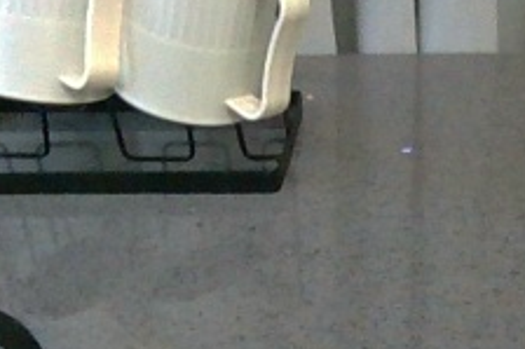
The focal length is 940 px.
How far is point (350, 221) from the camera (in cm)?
48.9
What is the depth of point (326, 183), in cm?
52.7
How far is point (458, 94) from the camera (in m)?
0.65
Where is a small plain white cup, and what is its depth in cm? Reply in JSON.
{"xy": [216, 15], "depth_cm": 44.4}
